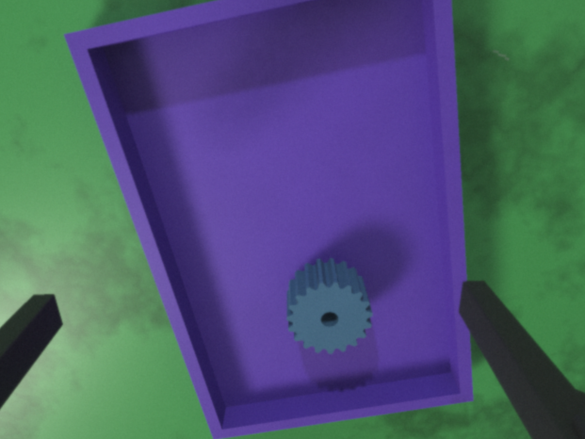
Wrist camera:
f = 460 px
The gear near (323, 297) — depth?
(A) 1.9 centimeters
(B) 15.1 centimeters
(C) 7.6 centimeters
(D) 3.8 centimeters
-> B
which is deeper the tray near (290, 187) or pixel (476, 385)
(A) pixel (476, 385)
(B) the tray near (290, 187)
-> A
From the camera, how far is pixel (410, 259)?
(A) 10.4 centimeters
(B) 16.4 centimeters
-> B
What's the range from the camera to pixel (465, 234)?
(A) 16.3 centimeters
(B) 10.8 centimeters
(C) 24.7 centimeters
(D) 37.4 centimeters
-> A
depth of pixel (312, 324)
(A) 32.0 centimeters
(B) 7.5 centimeters
(C) 15.5 centimeters
-> C
What's the z-distance of pixel (94, 143) from the camera?
(A) 22.6 centimeters
(B) 10.0 centimeters
(C) 34.1 centimeters
(D) 15.0 centimeters
-> D
